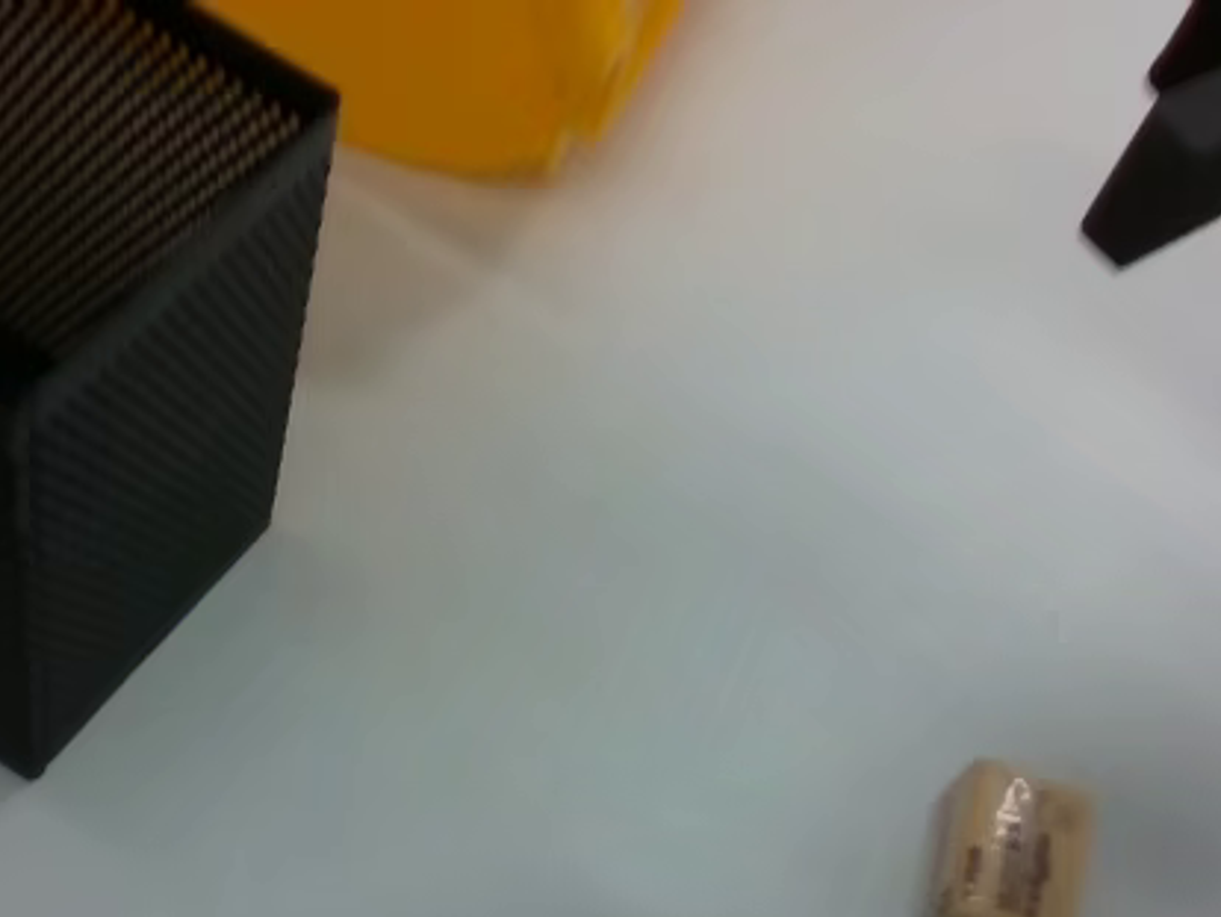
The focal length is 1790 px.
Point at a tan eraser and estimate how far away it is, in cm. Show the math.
Pixel: (1013, 862)
Edge pixels: (934, 852), (1083, 876)
Size in the image = √((1083 - 934)² + (876 - 852)²) = 151 px
Actual size ≈ 2.6 cm
Depth = focal length · actual size / size in the image = 1790 · 2.6 / 151 = 30.8 cm
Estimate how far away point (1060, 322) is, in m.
0.393
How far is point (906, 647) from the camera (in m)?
0.345
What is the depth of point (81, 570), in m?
0.266
